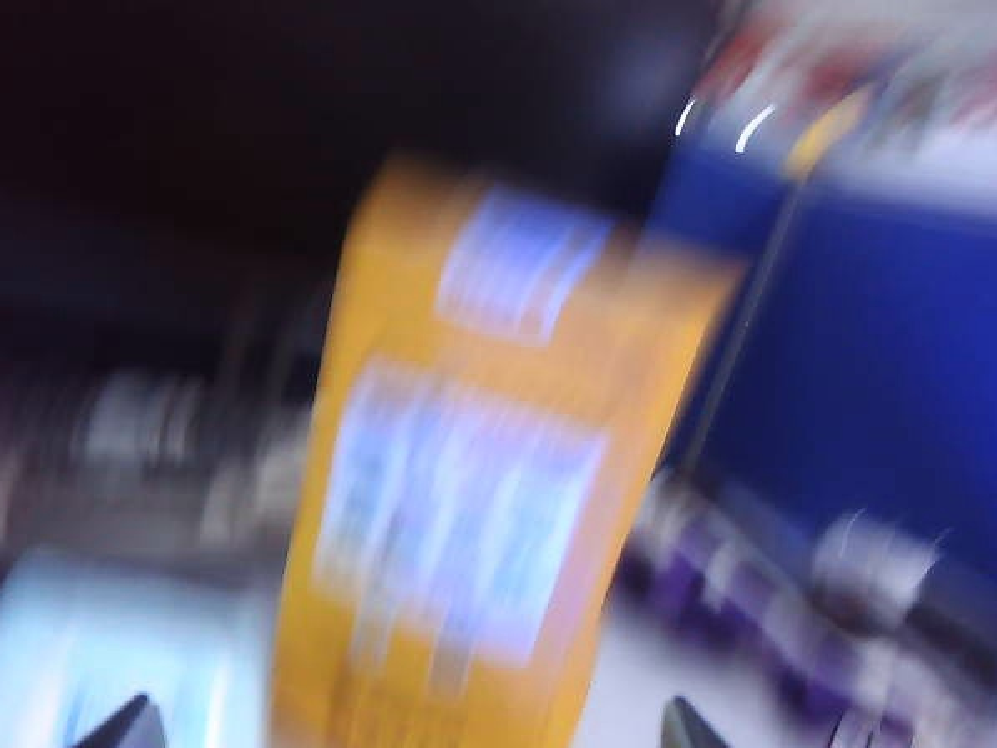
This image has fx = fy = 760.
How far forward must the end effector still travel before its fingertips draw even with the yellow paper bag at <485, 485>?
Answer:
Around 21.0 cm forward.
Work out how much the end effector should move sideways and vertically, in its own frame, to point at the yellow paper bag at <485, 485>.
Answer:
Go 0.9 cm right and 11.5 cm down.
